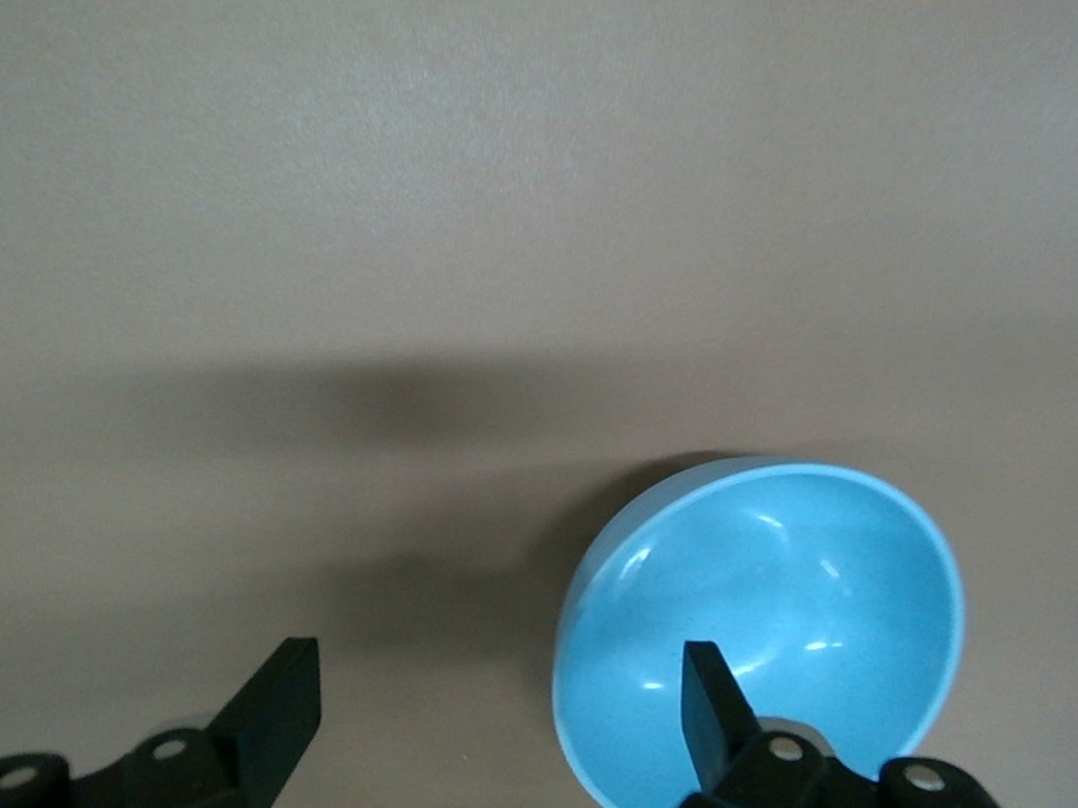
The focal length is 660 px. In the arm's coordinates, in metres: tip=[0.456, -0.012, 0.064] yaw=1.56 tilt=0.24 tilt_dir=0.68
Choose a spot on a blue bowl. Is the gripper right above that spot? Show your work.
Blue bowl: at (821, 581)
Where the gripper would land: (484, 537)
Error right in the image ~ 0.120 m
Error up in the image ~ -0.022 m
Image right, in the arm's axes = (cos(yaw), sin(yaw)) = (cos(1.56), sin(1.56)) = (0.011, 1.000)
Image up, in the arm's axes = (-sin(yaw), cos(yaw)) = (-1.000, 0.011)
Move = error right * image right + error up * image up = 0.120 * (0.011, 1.000) + (-0.022) * (-1.000, 0.011) = (0.023, 0.120) m
Target = tip + move = (0.456, -0.012) + (0.023, 0.120) = (0.479, 0.108) m
Distance to move = sqrt(0.023**2 + 0.120**2) = 0.122 m
Lined up (within 0.02 m)? 0.122 >= 0.02, so no
